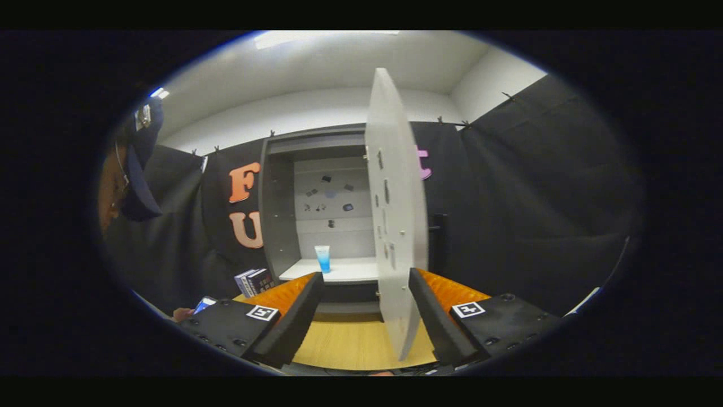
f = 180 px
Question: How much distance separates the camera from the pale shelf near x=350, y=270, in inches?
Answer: 27

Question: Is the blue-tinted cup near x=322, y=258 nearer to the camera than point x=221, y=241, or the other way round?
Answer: blue-tinted cup near x=322, y=258

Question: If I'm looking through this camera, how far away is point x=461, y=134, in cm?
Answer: 112

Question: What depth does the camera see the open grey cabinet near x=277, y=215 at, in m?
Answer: 0.65

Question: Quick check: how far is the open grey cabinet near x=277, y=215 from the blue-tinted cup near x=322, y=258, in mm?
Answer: 259

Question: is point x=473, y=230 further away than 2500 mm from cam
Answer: no

